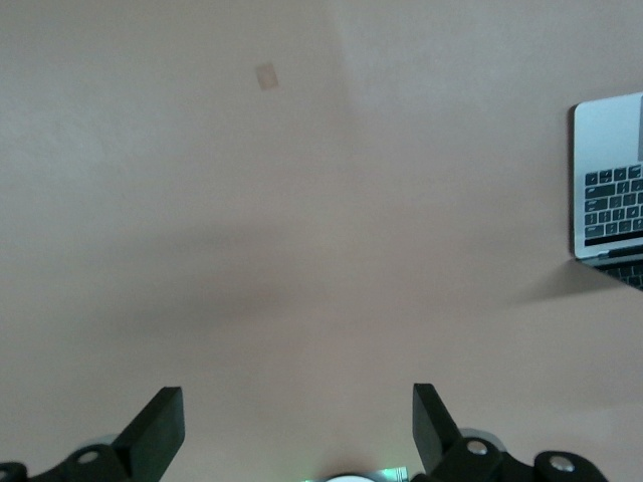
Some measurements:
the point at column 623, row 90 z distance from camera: 491 mm
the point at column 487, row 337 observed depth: 584 mm
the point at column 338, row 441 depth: 633 mm
